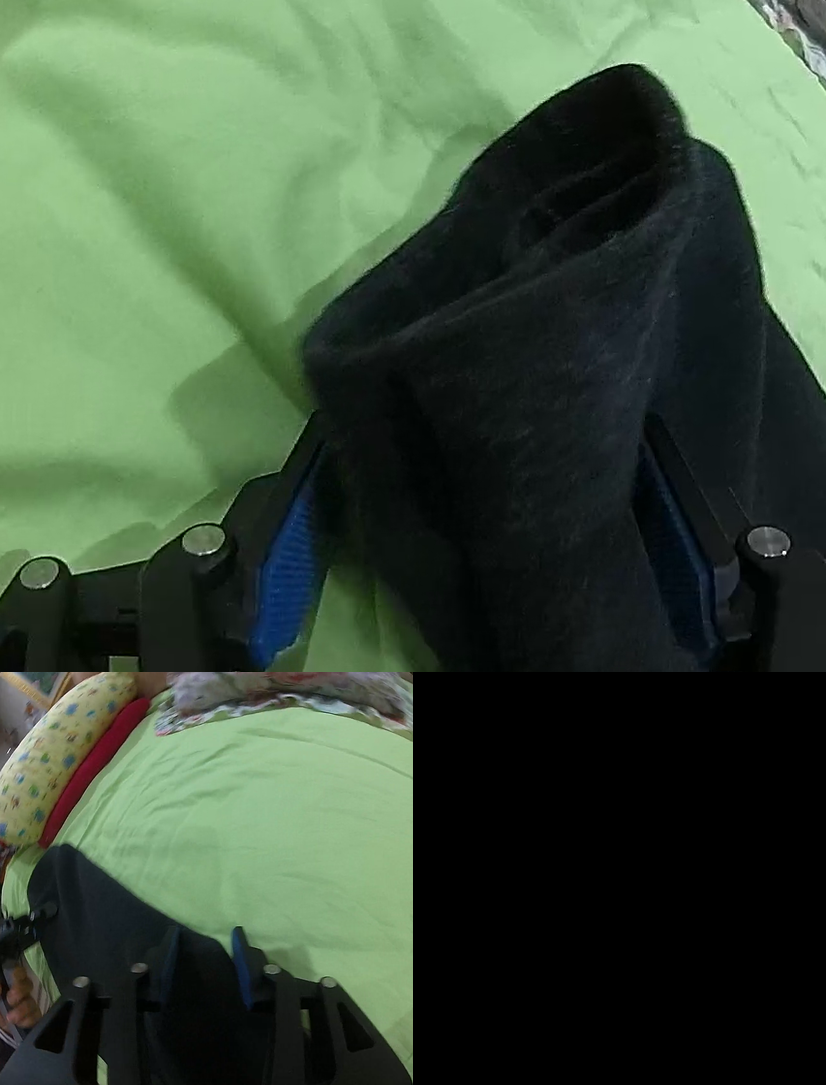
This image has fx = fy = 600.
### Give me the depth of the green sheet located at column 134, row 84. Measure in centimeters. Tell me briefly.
10.7 cm or so.

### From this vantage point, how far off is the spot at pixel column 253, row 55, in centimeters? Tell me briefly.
12.1 cm, roughly.

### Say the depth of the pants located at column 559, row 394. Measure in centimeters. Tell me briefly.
8.7 cm.

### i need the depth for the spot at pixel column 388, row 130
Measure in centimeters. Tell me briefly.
Somewhere near 13.4 cm.

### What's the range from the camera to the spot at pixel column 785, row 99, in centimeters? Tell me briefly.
24.7 cm, roughly.

